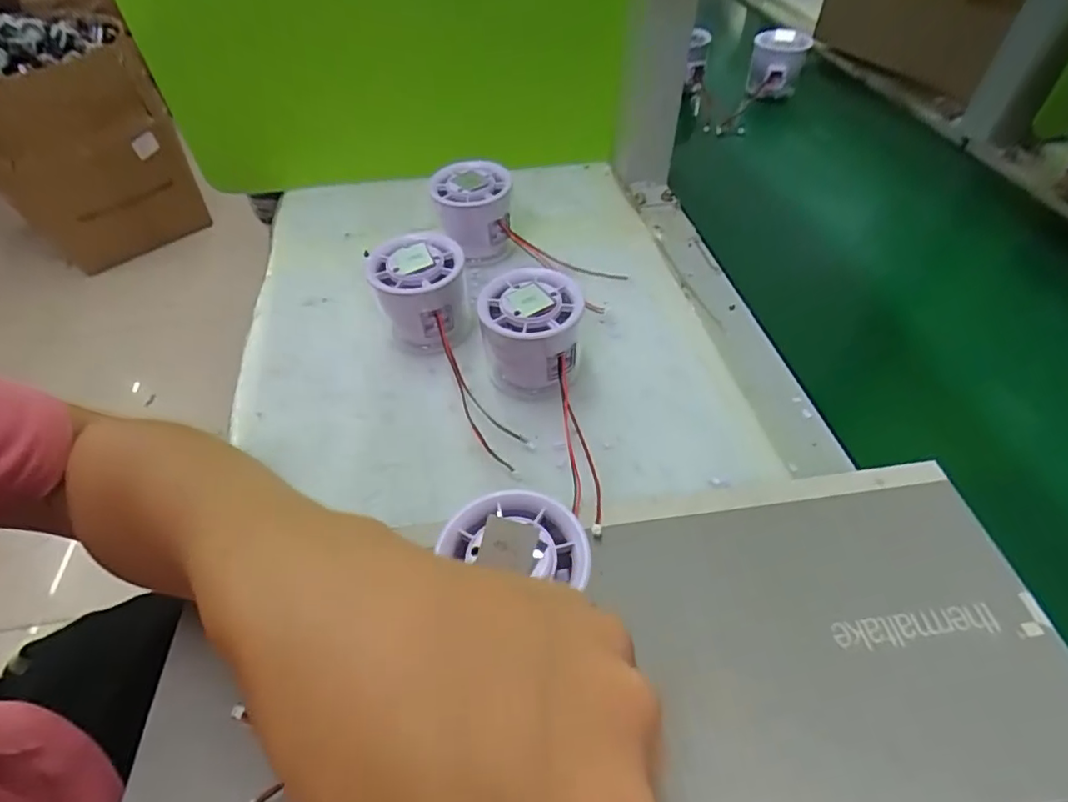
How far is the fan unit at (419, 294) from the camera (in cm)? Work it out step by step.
Opposite edges: (417, 233), (417, 349)
Physical size ≈ 7.2 cm
Apparent size = 349 − 233 = 116 px
Focal length ≈ 570 px
Depth = focal length × physical size ÷ apparent size = 570 × 7.2 ÷ 116 = 35.4 cm
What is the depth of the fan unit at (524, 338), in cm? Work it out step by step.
Opposite edges: (530, 267), (530, 393)
Physical size ≈ 7.3 cm
Apparent size = 393 − 267 = 126 px
Depth = focal length × physical size ÷ apparent size = 570 × 7.3 ÷ 126 = 33.0 cm
